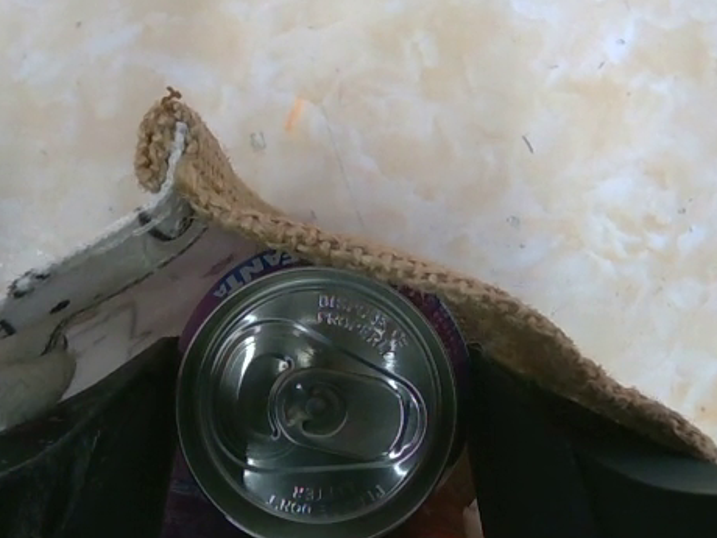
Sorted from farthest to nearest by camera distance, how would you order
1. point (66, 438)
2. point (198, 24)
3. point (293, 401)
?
point (198, 24), point (293, 401), point (66, 438)

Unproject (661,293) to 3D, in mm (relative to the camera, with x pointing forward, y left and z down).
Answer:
(241, -119, 10)

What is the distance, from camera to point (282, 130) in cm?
23.6

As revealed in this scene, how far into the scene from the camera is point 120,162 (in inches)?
9.15

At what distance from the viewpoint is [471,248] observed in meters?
0.24

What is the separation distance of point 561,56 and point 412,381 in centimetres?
17.8

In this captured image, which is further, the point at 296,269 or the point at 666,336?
the point at 666,336

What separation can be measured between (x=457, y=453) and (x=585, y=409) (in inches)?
1.17

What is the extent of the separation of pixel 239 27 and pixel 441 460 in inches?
7.39

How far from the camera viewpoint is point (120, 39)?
0.23 m

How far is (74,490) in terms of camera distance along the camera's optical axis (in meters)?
0.09

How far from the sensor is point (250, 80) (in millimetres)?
236

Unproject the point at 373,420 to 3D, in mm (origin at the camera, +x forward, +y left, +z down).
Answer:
(117, -3, 29)

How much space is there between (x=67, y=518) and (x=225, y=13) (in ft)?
0.67

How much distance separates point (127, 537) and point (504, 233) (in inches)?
6.94

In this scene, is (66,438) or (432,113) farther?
(432,113)

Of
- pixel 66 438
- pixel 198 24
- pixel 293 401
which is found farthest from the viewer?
pixel 198 24

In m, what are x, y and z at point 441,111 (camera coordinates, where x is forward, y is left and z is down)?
(0.240, -0.032, -0.061)

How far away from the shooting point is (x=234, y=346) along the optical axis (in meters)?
0.12

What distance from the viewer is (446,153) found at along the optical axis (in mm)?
239

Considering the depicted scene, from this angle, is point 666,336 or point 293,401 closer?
point 293,401

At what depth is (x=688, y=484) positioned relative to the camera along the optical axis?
2.71 inches

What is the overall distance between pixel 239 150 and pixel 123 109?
47mm
